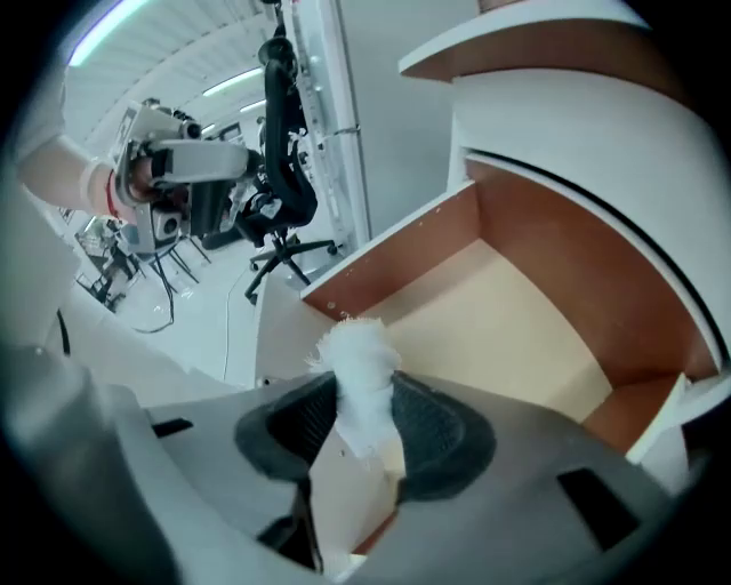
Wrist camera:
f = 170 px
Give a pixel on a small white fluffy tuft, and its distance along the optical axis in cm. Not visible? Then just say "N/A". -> (356, 368), 10.7 cm
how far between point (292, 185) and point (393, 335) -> roughly 75.1 cm
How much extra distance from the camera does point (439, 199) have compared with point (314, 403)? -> roughly 10.1 cm
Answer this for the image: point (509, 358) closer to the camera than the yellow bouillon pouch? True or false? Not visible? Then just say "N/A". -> N/A
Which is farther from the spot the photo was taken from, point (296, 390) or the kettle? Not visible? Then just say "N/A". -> N/A
